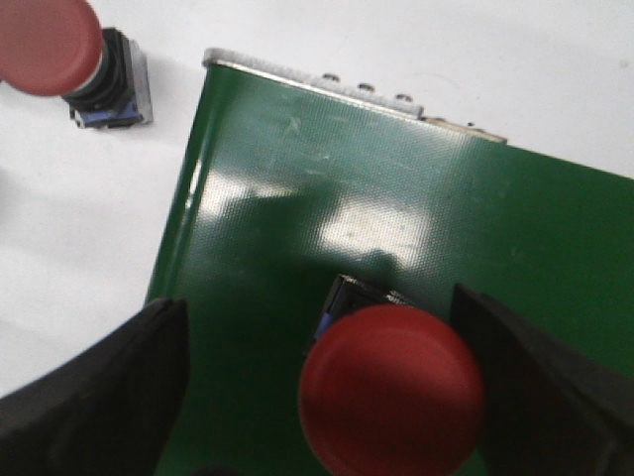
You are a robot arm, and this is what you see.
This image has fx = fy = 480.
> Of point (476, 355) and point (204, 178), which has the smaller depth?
point (476, 355)
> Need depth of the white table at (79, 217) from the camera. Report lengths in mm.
237
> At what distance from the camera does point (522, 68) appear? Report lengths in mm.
248
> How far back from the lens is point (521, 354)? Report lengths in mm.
89
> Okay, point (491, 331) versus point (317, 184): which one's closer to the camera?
point (491, 331)
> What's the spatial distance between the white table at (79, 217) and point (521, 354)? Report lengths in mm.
214
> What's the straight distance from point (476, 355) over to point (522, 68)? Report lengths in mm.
189
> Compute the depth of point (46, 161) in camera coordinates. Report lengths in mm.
237
